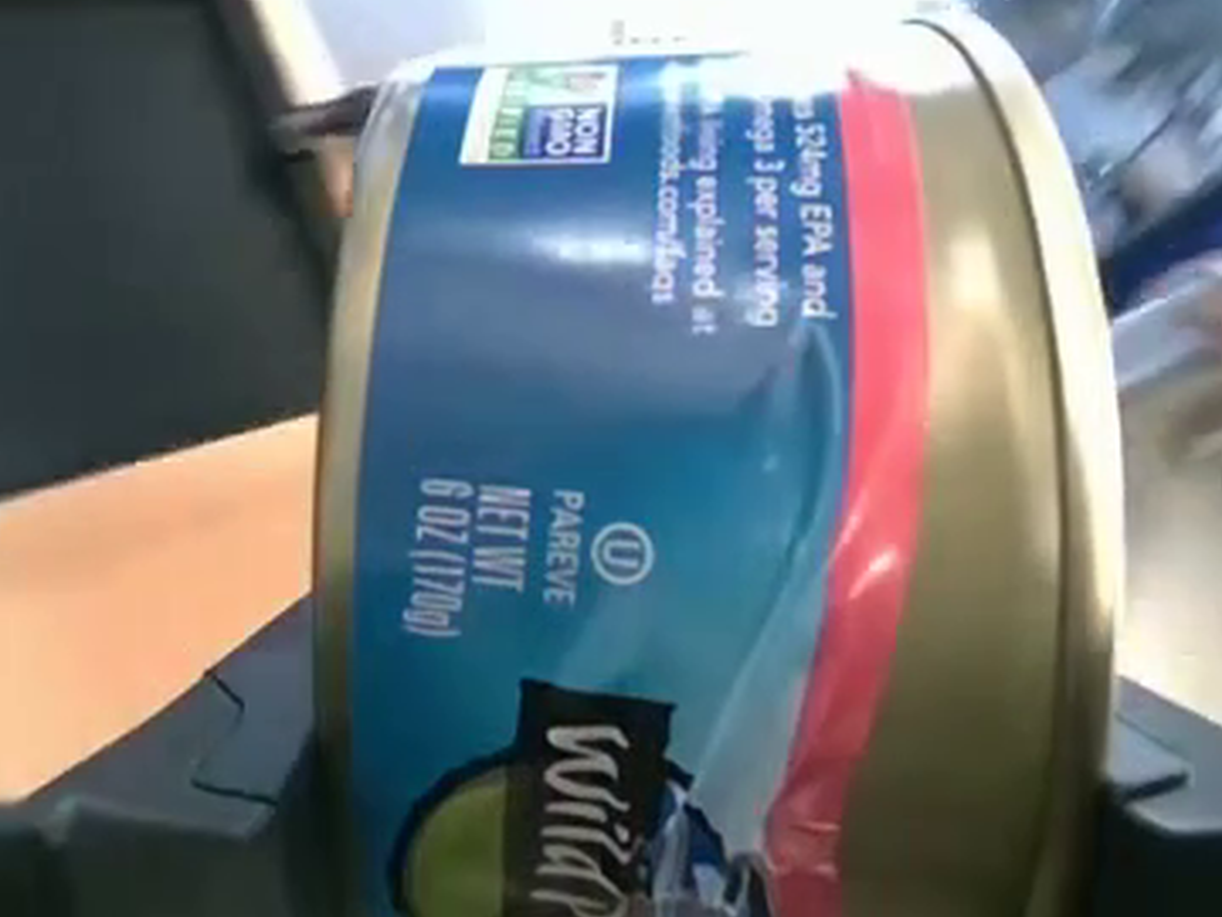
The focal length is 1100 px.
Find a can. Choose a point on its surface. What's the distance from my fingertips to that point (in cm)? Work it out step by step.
Where the fingertips would meet: pixel (638, 584), depth: about 10.9 cm
Can: pixel (724, 545), depth: about 6.4 cm
Forward = object depth - fingertip depth = 6.4 - 10.9 = -4.5 cm
Right of the fingertips: about 0.1 cm
Down from the fingertips: about -1.0 cm
Straight-line distance = sqrt(forward^2 + right^2 + down^2) = sqrt((-4.5)^2 + 0.1^2 + (-1.0)^2) = 4.6 cm
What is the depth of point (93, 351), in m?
0.48
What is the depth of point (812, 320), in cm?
6.6
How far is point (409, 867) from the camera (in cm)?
6.9
